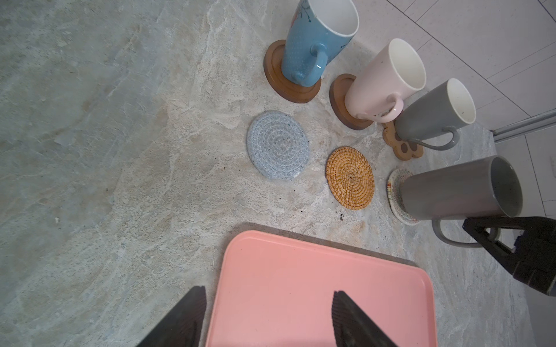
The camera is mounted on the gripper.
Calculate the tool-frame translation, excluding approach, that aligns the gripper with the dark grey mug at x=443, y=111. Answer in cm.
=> Right 30.3 cm, up 4.3 cm
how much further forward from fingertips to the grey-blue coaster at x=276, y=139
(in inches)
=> Roughly 9.3 in
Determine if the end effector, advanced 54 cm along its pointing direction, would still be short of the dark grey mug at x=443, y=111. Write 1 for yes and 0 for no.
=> 0
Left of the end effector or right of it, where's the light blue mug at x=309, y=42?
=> Right
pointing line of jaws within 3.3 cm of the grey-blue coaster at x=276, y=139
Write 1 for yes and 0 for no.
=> 1
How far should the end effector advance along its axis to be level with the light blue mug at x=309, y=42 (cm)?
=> Roughly 24.5 cm
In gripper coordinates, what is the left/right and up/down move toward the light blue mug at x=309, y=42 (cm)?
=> Right 5.8 cm, up 12.9 cm
